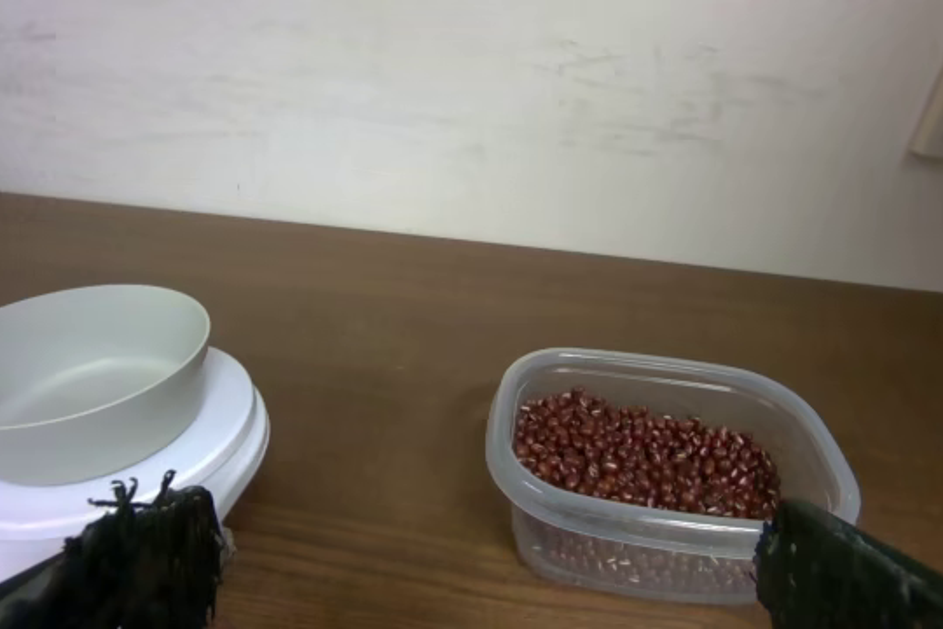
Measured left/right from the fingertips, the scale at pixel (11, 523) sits 20.7 cm left.
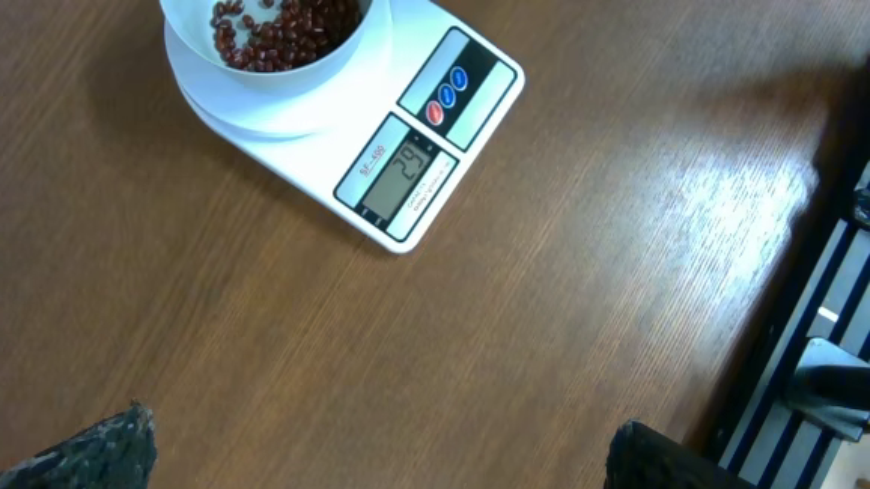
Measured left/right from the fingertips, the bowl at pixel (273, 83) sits 6.5 cm left.
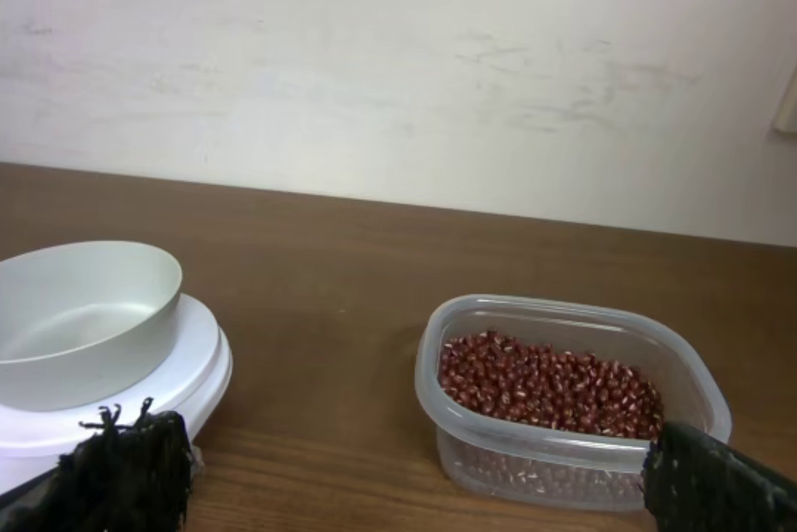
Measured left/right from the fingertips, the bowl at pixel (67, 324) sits 23.4 cm left.
